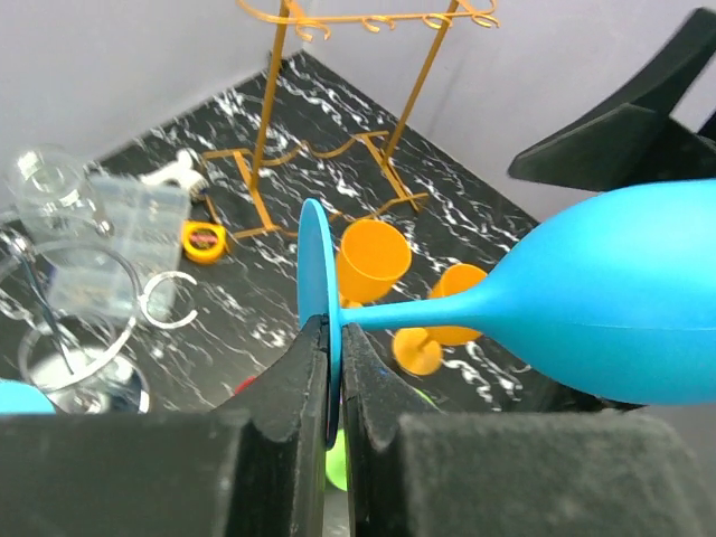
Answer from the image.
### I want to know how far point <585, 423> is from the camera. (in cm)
3.4 centimeters.

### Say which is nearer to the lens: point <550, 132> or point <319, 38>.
Point <550, 132>.

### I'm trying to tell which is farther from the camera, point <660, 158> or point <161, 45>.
Point <161, 45>.

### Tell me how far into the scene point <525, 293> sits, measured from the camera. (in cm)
15.4 centimeters.

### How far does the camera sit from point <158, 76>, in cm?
71.6 centimeters.

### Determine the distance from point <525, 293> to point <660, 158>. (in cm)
17.6 centimeters.

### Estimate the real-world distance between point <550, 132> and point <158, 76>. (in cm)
63.1 centimeters.

